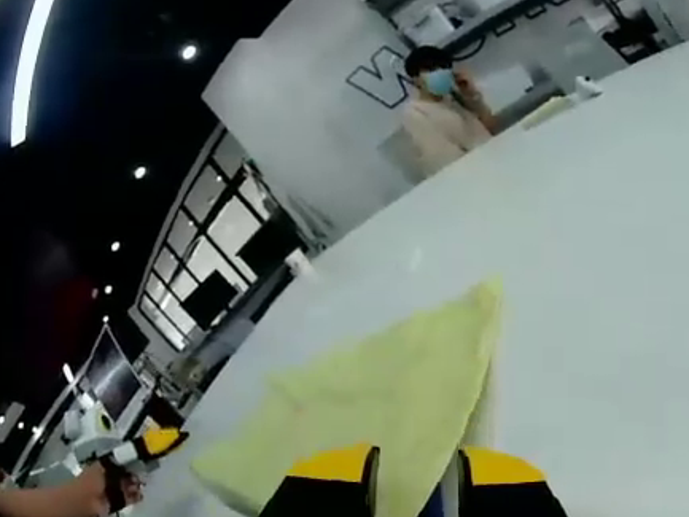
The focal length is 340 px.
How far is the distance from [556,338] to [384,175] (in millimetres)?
2642

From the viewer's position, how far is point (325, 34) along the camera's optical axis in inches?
91.54

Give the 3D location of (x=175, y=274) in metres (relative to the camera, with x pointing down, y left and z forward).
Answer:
(0.185, 2.770, 5.053)

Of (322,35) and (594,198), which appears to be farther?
(322,35)

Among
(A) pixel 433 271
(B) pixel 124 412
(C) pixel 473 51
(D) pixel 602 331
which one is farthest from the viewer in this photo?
(C) pixel 473 51

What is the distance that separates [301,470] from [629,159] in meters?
0.401

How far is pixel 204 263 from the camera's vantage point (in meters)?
4.727

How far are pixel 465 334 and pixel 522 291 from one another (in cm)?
5.8

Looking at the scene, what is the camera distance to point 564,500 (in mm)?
93

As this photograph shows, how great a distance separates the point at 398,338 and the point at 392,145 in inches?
53.94

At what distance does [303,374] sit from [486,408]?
0.284 meters

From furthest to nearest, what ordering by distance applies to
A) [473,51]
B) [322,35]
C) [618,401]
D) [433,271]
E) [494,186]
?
[322,35], [473,51], [494,186], [433,271], [618,401]

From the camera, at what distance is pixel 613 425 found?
102mm

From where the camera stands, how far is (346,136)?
2.675 meters

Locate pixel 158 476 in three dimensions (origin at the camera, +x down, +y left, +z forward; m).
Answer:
(0.492, 0.478, 0.602)

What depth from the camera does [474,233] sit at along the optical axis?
15.98 inches

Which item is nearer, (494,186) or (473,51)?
(494,186)

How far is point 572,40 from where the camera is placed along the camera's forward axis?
1081mm

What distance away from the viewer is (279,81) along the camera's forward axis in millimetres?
2603

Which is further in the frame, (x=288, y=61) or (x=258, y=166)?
(x=258, y=166)

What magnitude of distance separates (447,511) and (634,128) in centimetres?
48.6

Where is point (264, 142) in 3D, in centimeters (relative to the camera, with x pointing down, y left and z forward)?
(-103.7, 73.1, 285.5)

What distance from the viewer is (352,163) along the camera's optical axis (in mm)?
2735
